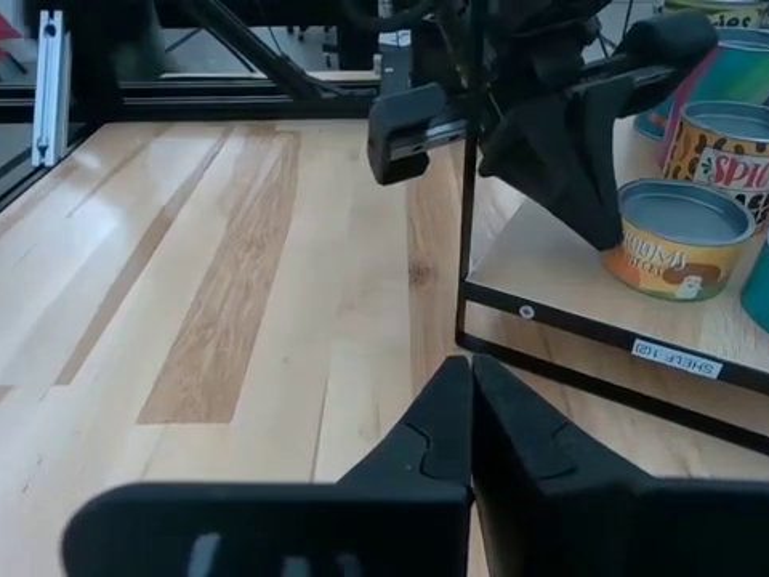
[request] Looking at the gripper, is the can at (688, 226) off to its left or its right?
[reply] Going by the photo, right.
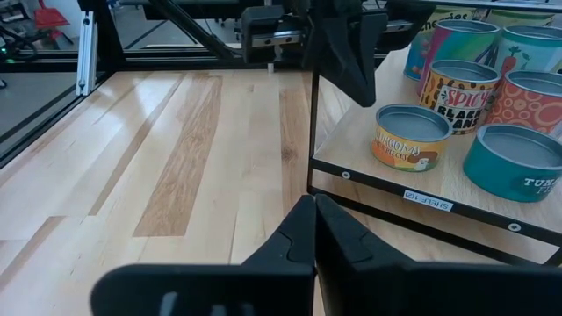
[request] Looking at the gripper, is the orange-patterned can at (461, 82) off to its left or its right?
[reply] Going by the photo, right.
